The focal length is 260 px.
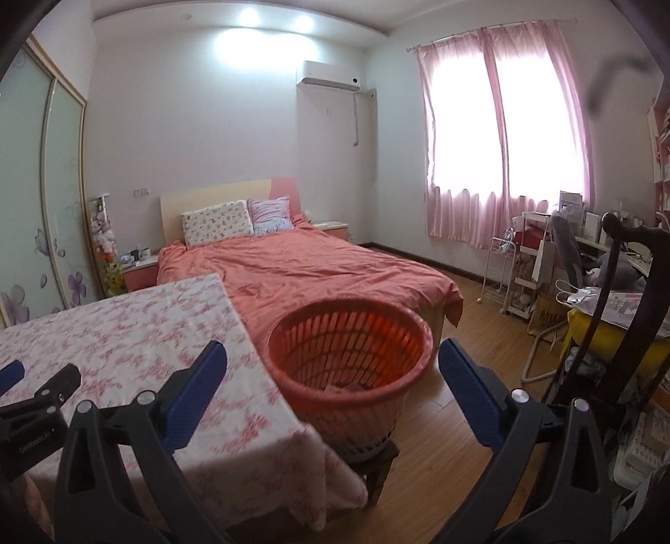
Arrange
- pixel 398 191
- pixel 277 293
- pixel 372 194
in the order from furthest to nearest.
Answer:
pixel 372 194 → pixel 398 191 → pixel 277 293

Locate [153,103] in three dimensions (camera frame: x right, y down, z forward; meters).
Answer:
(-1.831, -1.722, 1.692)

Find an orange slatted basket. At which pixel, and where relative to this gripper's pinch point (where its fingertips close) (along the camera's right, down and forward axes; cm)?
(350, 347), offset (3.6, 12.8, 42.3)

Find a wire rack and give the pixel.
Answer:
(503, 268)

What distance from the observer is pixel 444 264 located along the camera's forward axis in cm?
266.5

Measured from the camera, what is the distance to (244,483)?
7.66 inches

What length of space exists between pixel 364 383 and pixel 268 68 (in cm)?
319.1

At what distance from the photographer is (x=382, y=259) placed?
61.14 inches

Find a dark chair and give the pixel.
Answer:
(620, 318)

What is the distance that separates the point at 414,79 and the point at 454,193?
4.935ft

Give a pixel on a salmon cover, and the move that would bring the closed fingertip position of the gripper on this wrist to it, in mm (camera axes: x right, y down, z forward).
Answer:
(302, 268), offset (-184, -65, 1361)

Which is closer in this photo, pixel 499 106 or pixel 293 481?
pixel 293 481

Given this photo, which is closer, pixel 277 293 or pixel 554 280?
pixel 277 293

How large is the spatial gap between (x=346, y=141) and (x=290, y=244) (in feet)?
6.051

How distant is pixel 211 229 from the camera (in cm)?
216.8

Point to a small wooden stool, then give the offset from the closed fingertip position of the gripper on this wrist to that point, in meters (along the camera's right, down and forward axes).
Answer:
[377,465], offset (0.091, 0.365, 0.295)

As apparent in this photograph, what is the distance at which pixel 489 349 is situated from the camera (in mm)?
1348

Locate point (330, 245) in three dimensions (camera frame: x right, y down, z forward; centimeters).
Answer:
(-2.7, -21.6, 195.3)

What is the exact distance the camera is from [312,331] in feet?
1.709

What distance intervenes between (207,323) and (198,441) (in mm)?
260

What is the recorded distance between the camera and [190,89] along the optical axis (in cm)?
185.7

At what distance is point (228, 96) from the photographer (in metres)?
2.104
